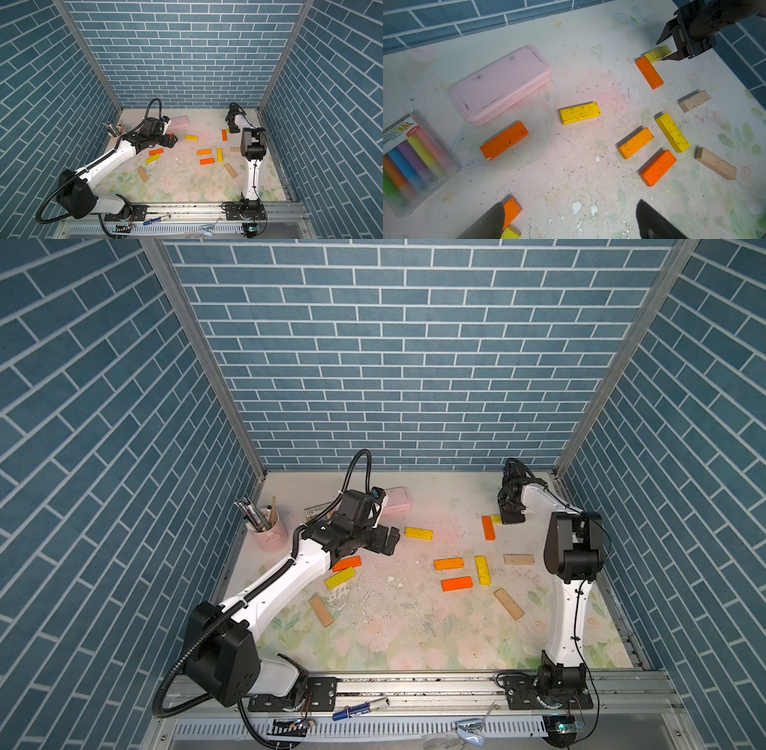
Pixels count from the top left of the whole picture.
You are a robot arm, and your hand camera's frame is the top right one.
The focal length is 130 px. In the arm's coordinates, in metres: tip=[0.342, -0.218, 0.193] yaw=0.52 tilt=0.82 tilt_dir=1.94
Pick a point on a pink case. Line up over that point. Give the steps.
Pink case: pixel (501, 82)
Spot straight below the gripper: (556, 186)
Error right in the image: about -0.121 m
Error up in the image: about 0.189 m
Image right, in the arm's axes = (cos(yaw), sin(yaw)) = (cos(0.52), sin(0.52)) = (0.868, 0.497)
Image up, in the arm's axes = (-sin(yaw), cos(yaw)) = (-0.497, 0.868)
Move = error right * image right + error up * image up = -0.121 * (0.868, 0.497) + 0.189 * (-0.497, 0.868) = (-0.199, 0.104) m
Goal = tip + move = (0.342, -0.218) + (-0.199, 0.104) = (0.143, -0.114) m
Length of the move = sqrt((-0.199)^2 + 0.104^2) = 0.225 m
Lined up before moving (within 0.02 m)? 0.225 >= 0.02, so no
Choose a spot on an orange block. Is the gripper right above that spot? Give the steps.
Orange block: pixel (649, 72)
Spot straight below the gripper: (556, 186)
Error right in the image: about 0.235 m
Error up in the image: about 0.261 m
Image right, in the arm's axes = (cos(yaw), sin(yaw)) = (cos(0.52), sin(0.52)) = (0.868, 0.497)
Image up, in the arm's axes = (-sin(yaw), cos(yaw)) = (-0.497, 0.868)
Move = error right * image right + error up * image up = 0.235 * (0.868, 0.497) + 0.261 * (-0.497, 0.868) = (0.074, 0.343) m
Goal = tip + move = (0.342, -0.218) + (0.074, 0.343) = (0.416, 0.125) m
Length of the move = sqrt(0.074^2 + 0.343^2) = 0.351 m
Lined up (within 0.02 m)? 0.351 >= 0.02, so no
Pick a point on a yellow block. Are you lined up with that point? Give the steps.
Yellow block: pixel (654, 55)
Spot straight below the gripper: (556, 186)
Error right in the image: about 0.261 m
Error up in the image: about 0.316 m
Image right, in the arm's axes = (cos(yaw), sin(yaw)) = (cos(0.52), sin(0.52)) = (0.868, 0.497)
Image up, in the arm's axes = (-sin(yaw), cos(yaw)) = (-0.497, 0.868)
Move = error right * image right + error up * image up = 0.261 * (0.868, 0.497) + 0.316 * (-0.497, 0.868) = (0.069, 0.404) m
Goal = tip + move = (0.342, -0.218) + (0.069, 0.404) = (0.411, 0.186) m
Length of the move = sqrt(0.069^2 + 0.404^2) = 0.410 m
Lined up (within 0.02 m)? 0.410 >= 0.02, so no
